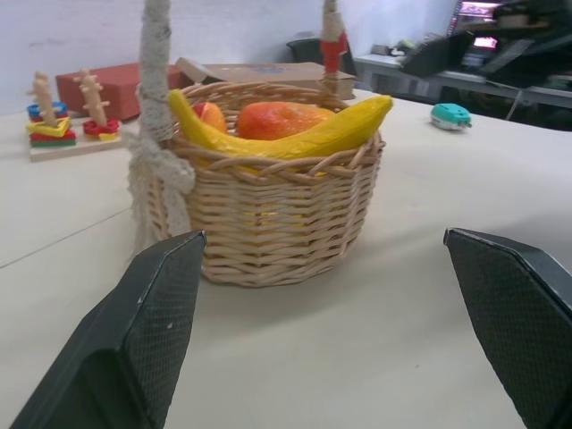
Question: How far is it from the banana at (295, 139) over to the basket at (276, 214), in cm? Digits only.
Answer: 5.3

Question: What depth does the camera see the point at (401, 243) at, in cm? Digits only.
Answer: 30.9

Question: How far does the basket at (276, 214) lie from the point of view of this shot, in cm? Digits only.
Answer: 21.7

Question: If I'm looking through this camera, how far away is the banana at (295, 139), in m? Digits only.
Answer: 0.233

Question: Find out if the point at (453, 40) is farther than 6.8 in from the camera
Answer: yes

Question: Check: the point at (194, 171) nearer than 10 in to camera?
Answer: yes

